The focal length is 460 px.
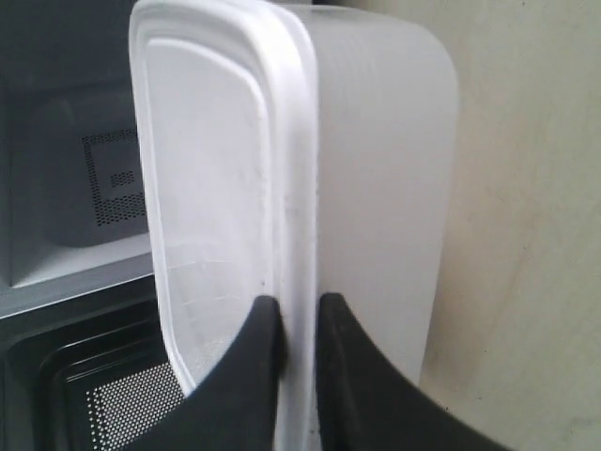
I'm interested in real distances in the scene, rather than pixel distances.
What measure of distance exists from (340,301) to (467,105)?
0.130 metres

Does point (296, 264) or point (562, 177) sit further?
point (562, 177)

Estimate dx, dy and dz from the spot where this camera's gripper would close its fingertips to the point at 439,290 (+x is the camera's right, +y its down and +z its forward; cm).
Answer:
(7.7, 1.5, 13.5)

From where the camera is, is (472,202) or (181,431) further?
(472,202)

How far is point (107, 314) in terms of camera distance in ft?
1.032

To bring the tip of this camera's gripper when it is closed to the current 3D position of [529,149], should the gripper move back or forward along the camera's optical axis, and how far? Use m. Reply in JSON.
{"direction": "forward", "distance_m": 0.058}

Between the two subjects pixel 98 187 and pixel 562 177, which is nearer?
pixel 562 177

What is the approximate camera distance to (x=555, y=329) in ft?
0.609

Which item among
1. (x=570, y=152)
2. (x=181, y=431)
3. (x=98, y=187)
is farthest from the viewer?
(x=98, y=187)

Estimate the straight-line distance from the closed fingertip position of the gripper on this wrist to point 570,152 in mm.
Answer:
115

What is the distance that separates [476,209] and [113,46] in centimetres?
43.8

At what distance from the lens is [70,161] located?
1.502 ft

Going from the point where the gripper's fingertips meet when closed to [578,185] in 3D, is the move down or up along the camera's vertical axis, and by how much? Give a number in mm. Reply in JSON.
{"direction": "up", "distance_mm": 39}

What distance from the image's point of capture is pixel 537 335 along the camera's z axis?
0.641 ft

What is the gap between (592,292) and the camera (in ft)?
0.545

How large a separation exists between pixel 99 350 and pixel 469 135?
0.261 m

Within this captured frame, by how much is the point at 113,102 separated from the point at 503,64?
440 mm

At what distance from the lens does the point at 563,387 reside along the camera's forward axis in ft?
0.617

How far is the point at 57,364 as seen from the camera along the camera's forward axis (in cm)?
29.6

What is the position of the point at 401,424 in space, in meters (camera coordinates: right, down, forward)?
(0.014, 0.030, 0.065)

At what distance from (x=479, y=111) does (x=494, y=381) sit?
0.428 ft

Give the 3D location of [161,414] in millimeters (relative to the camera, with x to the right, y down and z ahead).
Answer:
(-84, 127, 285)

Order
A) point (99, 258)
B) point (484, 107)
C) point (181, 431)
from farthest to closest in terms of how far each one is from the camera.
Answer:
point (99, 258) → point (484, 107) → point (181, 431)

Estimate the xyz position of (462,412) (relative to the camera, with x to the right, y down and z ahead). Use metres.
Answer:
(0.091, 0.115, 0.261)

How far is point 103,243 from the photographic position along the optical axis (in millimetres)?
350

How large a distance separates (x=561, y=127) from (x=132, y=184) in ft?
1.229

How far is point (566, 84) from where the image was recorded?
0.158 m
